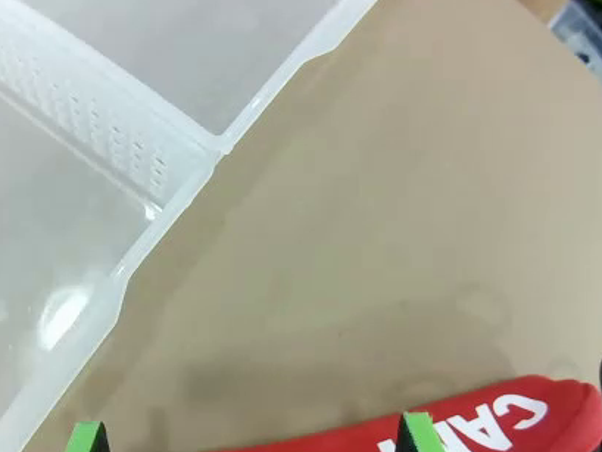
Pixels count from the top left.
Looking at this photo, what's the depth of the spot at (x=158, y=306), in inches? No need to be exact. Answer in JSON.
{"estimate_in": 10}

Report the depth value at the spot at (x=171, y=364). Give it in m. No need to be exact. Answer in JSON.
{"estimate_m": 0.25}

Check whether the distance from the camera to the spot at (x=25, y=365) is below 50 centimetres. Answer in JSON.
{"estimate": true}

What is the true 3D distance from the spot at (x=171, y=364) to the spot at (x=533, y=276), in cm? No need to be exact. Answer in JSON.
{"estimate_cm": 22}

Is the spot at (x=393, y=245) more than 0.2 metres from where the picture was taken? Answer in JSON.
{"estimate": true}

